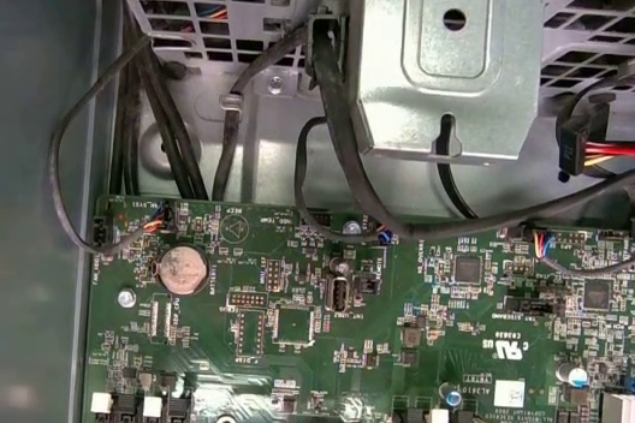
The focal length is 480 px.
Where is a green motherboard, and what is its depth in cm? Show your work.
Pixel: (238, 325)
Edges: (85, 362), (622, 383)
Span in the image = √((622 − 85)² + (383 − 362)²) = 537 px
Actual span ≈ 23.5 cm
Depth = focal length × actual span / span in the image = 480 × 23.5 / 537 = 21.0 cm
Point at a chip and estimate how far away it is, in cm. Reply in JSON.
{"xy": [466, 264], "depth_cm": 20.6}
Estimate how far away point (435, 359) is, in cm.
20.6
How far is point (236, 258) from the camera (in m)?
0.205
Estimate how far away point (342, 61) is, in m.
0.142
